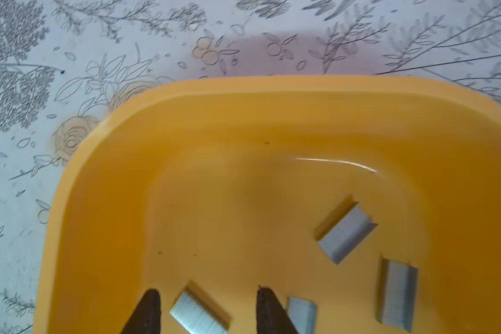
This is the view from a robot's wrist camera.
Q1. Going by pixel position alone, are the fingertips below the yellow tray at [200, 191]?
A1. Yes.

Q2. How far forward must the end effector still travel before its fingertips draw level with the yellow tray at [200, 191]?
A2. 69 mm ahead.

